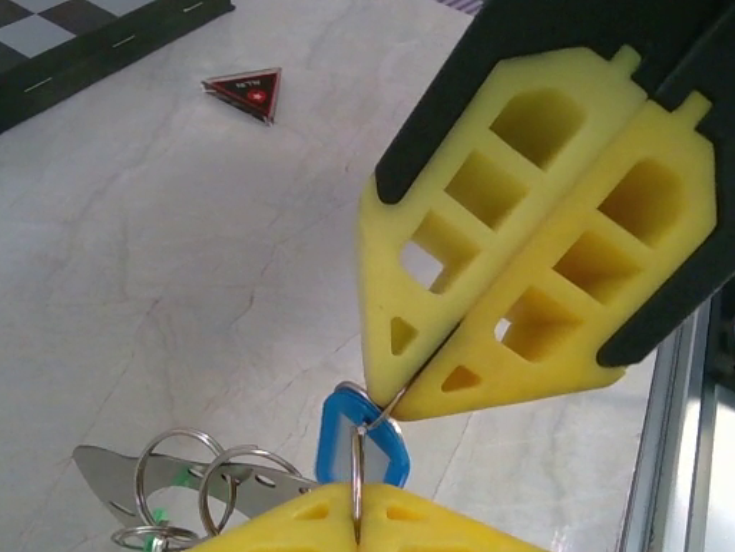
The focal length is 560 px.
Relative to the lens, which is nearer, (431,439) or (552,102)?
(552,102)

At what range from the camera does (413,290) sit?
0.289 feet

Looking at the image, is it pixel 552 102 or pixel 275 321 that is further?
pixel 275 321

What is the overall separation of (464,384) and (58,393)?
25.3cm

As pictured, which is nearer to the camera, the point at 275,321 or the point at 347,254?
the point at 275,321

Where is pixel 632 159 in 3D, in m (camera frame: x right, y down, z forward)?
(0.037, -0.016, 0.080)

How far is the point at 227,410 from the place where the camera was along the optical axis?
0.937 feet

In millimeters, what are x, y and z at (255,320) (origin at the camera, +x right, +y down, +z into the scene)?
(-65, 26, 323)

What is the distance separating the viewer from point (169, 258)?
34.0 centimetres

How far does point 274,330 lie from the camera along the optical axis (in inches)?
12.64

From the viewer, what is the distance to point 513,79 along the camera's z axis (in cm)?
8.0

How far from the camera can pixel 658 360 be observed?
0.360 metres

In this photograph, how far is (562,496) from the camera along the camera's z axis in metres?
0.289

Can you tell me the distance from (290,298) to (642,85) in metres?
0.276

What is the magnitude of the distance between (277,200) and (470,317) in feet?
1.037

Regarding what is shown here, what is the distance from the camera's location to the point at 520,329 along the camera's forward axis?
0.316 feet

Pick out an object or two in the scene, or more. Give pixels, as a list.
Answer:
- keyring (357, 476)

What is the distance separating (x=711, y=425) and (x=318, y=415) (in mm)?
235
